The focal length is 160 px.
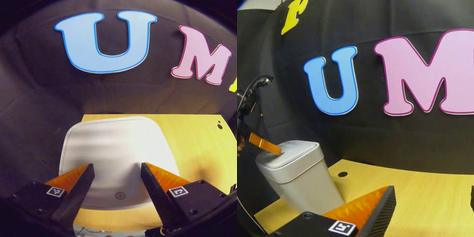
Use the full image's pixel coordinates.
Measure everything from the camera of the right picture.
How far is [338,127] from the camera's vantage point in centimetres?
76.2

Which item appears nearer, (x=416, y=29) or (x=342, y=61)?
(x=416, y=29)

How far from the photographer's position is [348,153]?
817 mm

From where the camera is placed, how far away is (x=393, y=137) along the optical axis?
0.592 metres

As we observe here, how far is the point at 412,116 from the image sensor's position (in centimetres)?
50.2

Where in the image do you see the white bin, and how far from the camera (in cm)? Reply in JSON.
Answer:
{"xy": [303, 181], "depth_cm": 42.7}

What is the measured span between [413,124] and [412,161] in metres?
0.201

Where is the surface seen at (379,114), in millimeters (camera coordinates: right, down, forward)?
(88, -15, 585)

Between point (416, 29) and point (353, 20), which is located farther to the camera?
point (353, 20)

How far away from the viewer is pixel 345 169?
0.815 meters

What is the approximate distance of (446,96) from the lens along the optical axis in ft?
1.300

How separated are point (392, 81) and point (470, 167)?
465 mm

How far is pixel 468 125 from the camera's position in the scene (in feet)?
1.286

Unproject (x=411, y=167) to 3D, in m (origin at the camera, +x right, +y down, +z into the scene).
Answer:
(0.225, 0.239, 0.618)

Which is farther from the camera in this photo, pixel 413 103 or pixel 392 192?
pixel 413 103

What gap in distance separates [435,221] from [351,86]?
606 millimetres

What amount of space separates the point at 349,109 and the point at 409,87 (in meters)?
0.283

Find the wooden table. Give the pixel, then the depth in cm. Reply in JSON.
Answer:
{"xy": [435, 231], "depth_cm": 30.8}

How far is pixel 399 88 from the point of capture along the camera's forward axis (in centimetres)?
48.2
